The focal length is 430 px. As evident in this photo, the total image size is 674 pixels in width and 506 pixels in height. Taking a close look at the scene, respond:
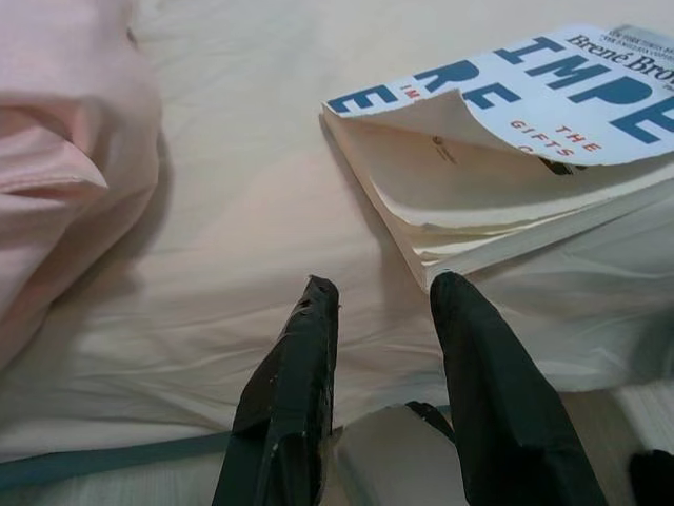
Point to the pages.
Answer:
(506, 157)

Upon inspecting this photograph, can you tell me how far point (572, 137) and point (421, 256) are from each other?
0.358ft

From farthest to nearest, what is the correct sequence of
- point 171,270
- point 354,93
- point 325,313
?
point 354,93, point 171,270, point 325,313

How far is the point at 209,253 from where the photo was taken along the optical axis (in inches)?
9.16

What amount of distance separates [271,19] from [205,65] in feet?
0.229

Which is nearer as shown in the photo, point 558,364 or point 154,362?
point 154,362

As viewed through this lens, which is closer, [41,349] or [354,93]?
[41,349]

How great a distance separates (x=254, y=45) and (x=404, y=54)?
0.113 m

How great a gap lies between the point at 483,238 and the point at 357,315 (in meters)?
0.081

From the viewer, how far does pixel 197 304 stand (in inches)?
9.21

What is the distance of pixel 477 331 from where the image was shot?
8.1 centimetres

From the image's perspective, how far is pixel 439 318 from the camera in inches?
4.08

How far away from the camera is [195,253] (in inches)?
9.17

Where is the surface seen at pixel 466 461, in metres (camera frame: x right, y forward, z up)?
(0.022, 0.076, -0.036)

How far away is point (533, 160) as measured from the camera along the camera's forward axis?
239 millimetres

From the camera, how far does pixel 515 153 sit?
0.235 metres

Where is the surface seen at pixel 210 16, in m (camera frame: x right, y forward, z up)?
(-0.108, 0.347, 0.196)

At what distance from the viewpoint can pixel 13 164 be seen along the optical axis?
0.138 meters
